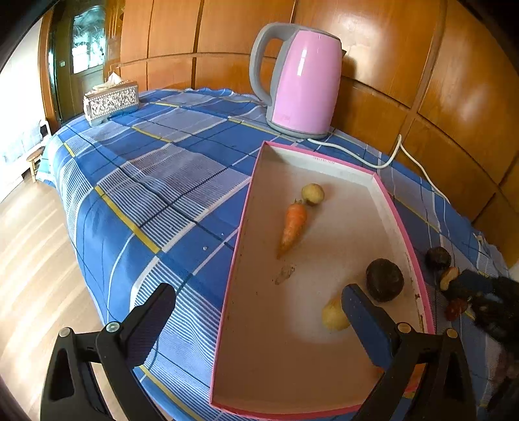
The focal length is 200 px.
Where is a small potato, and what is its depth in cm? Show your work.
Position in the image: (312, 193)
Opposite edges: (301, 193), (324, 193)
Size in the image = 324 - 301 = 23 px
True size ≈ 2.7 cm
Distance from the camera = focal length × true size / size in the image = 200 × 2.7 / 23 = 23.5 cm
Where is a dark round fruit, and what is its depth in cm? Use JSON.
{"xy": [384, 278], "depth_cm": 15.0}
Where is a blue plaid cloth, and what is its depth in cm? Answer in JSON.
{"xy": [152, 186], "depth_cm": 21.9}
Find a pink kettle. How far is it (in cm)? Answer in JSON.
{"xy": [301, 100], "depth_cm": 32.0}
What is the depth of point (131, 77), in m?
0.739
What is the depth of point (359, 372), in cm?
11.2
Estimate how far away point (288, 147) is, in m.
0.269
